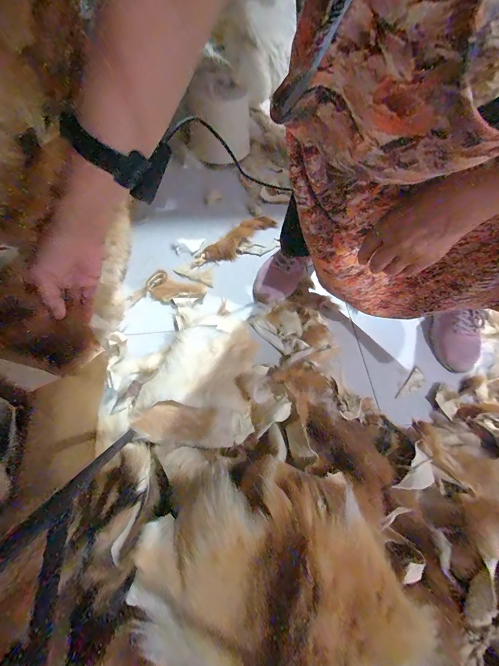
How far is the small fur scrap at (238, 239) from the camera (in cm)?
72.6
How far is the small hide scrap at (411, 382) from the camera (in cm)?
57.5
